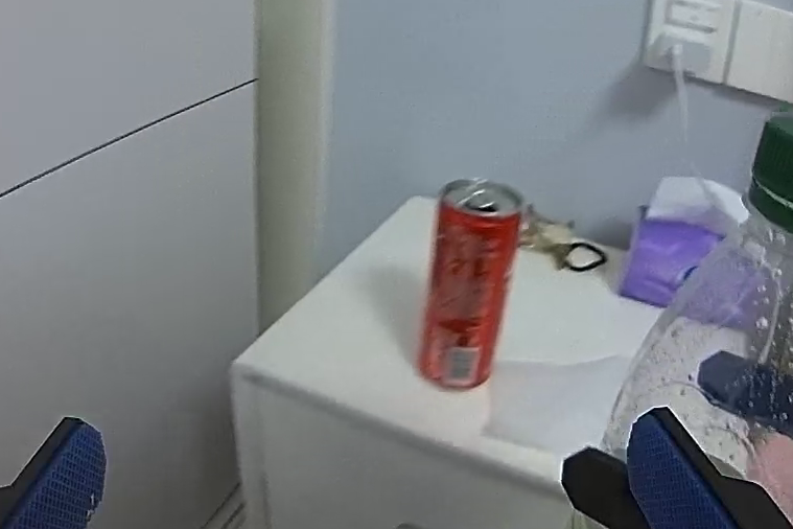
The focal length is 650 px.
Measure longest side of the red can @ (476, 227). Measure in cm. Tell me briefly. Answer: Approximately 14.8 cm.
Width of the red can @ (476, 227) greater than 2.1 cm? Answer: yes
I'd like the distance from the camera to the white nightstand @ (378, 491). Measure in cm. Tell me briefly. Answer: The camera is 48.2 cm from the white nightstand @ (378, 491).
